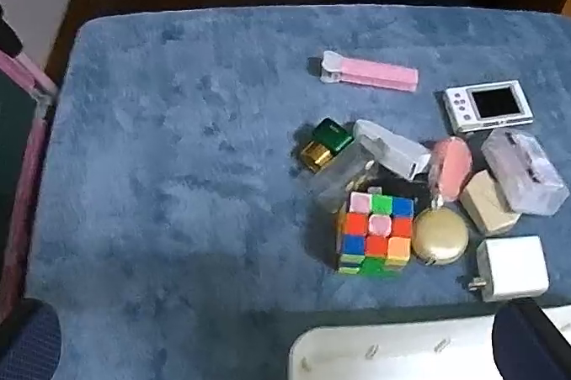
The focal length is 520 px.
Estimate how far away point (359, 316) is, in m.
0.415
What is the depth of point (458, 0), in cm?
114.9
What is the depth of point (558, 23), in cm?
59.8
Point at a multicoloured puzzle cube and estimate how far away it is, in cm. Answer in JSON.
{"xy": [375, 224], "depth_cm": 40.3}
